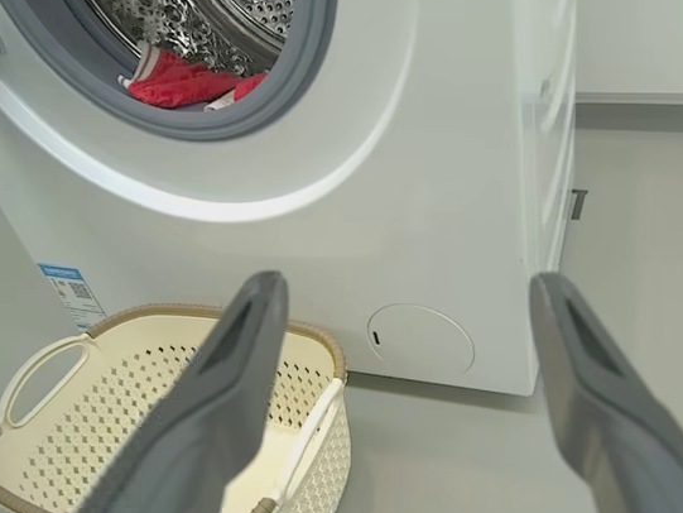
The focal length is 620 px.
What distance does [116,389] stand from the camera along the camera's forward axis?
0.626m

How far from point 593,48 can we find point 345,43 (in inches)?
24.80

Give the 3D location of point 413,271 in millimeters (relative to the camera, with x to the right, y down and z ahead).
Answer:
(64, 13, 548)

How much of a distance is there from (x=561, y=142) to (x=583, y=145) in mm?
389

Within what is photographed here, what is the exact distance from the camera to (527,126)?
45.2 cm

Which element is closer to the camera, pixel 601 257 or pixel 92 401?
pixel 92 401

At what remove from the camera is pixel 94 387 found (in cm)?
60.6

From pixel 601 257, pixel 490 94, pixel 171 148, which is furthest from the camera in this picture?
pixel 601 257

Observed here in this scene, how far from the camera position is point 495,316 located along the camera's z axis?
551 millimetres

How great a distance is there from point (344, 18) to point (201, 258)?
283 mm

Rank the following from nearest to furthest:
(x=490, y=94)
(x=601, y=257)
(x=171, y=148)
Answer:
(x=490, y=94)
(x=171, y=148)
(x=601, y=257)

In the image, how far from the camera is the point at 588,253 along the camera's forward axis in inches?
31.72

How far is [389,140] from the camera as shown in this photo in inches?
18.79

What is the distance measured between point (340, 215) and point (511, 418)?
0.273 m

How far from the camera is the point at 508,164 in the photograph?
1.499 ft

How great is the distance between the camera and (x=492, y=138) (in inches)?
17.66

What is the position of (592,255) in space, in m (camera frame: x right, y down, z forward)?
(0.331, -0.001, 0.799)

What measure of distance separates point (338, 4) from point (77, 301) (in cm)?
49.3

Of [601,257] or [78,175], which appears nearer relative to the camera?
[78,175]

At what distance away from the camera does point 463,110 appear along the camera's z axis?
44.4 centimetres

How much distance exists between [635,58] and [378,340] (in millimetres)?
640

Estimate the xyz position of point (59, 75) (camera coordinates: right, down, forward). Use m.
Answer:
(-0.250, -0.162, 0.583)
